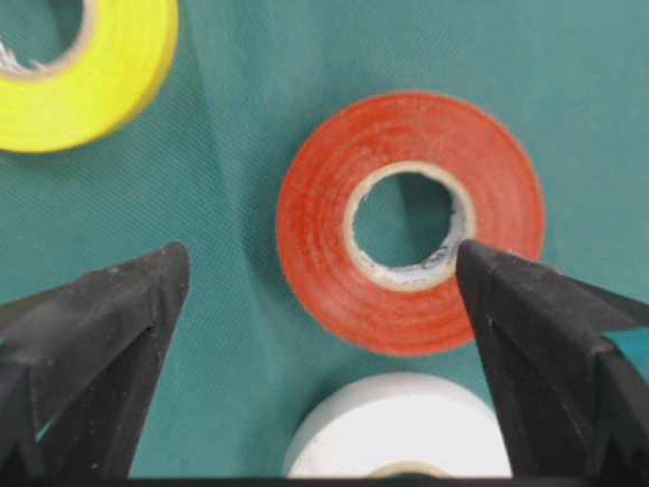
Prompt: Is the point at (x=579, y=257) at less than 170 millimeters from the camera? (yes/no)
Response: No.

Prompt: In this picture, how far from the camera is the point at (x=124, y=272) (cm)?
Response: 13.7 centimeters.

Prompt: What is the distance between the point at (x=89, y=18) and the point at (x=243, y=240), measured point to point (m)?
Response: 0.076 meters.

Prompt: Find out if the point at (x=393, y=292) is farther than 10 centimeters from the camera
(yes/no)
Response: Yes.

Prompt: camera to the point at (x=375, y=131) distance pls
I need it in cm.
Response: 19.5 centimeters.

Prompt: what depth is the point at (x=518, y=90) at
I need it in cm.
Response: 21.3 centimeters.

